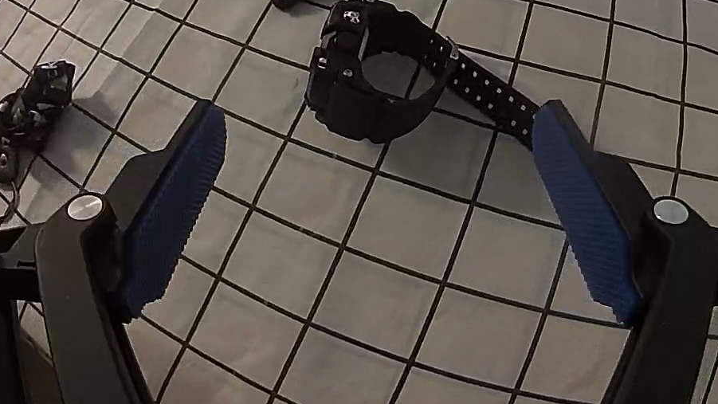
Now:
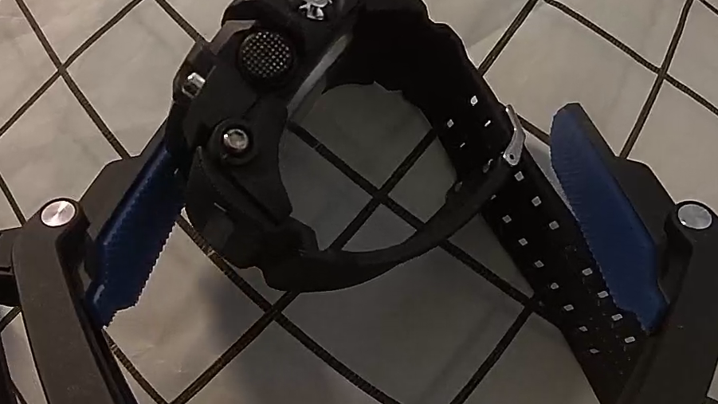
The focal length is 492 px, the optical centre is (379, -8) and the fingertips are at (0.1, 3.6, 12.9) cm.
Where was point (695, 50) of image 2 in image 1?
out of view
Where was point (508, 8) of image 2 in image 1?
out of view
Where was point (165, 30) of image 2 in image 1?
[265, 64]
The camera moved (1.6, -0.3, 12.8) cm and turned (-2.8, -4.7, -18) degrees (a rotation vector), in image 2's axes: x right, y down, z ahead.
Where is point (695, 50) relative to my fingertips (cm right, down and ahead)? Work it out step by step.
Match in image 1: out of view, so can't triangulate
Depth by eye ≈ 13.6 cm
Right of the camera ≈ 10.3 cm
Down from the camera ≈ 1.9 cm
Offset = (right, down, depth) − fingertips = (10.3, 1.9, 13.6) − (0.1, 3.6, 12.9) = (10.2, -1.7, 0.7) cm
Between the fingers? no
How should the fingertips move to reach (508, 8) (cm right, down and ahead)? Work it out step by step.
Match in image 1: out of view, so can't triangulate
Depth by eye ≈ 14.4 cm
Right of the camera = (x − centre x) × depth / focal length = (508 − 379) × 14.4 / 492 = 3.8 cm
Down from the camera = (y − centre y) × depth / focal length = (8 − (-8)) × 14.4 / 492 = 0.5 cm
Offset = (right, down, depth) − fingertips = (3.8, 0.5, 14.4) − (0.1, 3.6, 12.9) = (3.7, -3.1, 1.5) cm
Between the fingers? no
